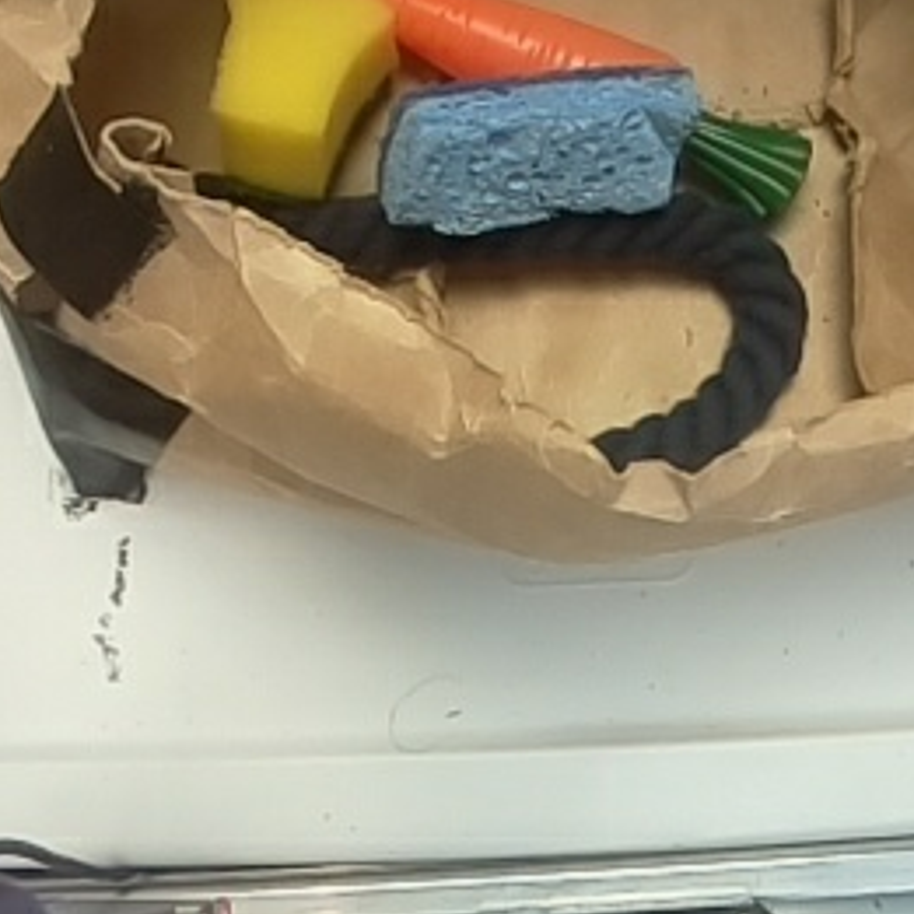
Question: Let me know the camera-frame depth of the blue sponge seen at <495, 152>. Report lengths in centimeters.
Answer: Maybe 25.4 cm.

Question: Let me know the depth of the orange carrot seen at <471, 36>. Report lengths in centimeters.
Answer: Maybe 28.1 cm.

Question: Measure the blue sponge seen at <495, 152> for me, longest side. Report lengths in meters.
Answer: It comes to about 0.068 m.

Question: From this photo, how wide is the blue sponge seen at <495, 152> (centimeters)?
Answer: 3.0 cm wide.

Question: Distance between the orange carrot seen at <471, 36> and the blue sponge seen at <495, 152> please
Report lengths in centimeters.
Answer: Best guess: 4.7 cm.

